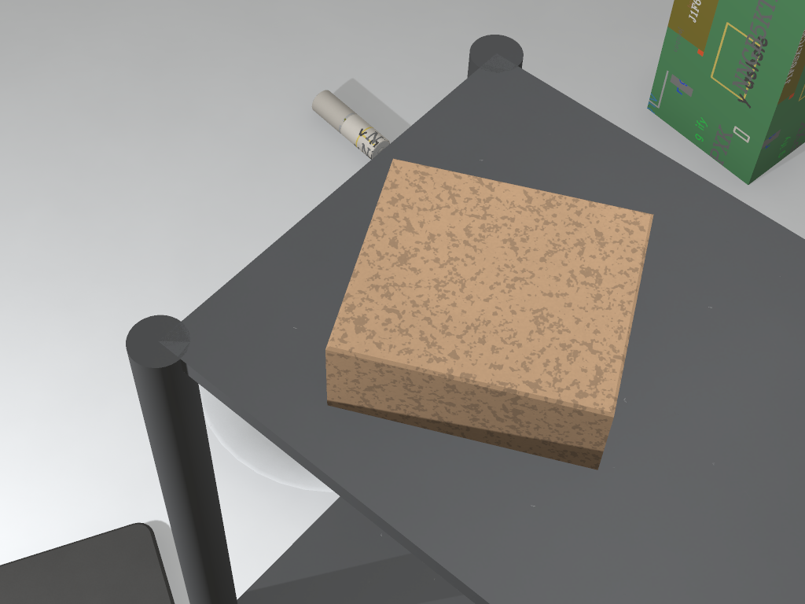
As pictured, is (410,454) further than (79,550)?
No

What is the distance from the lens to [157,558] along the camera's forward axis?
0.77 m

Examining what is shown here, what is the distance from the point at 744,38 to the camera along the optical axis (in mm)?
883

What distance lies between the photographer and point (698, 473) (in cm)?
36.1

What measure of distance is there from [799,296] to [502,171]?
3.82 inches

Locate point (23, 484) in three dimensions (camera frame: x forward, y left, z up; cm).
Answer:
(80.7, 22.6, -10.9)

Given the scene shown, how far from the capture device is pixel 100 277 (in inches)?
35.35

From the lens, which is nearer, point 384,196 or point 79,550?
point 384,196

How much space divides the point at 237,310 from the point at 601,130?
0.13 m

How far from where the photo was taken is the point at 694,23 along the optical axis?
0.91 metres

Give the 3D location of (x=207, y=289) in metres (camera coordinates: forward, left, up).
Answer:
(0.894, 0.129, 0.008)

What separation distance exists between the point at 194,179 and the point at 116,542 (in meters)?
0.28

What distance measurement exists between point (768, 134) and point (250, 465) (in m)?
0.42

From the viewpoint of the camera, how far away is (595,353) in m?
0.35

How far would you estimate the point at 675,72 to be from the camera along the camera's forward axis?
954 mm

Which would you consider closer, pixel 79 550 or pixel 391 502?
pixel 391 502

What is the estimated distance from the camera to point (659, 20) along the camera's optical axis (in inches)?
41.61
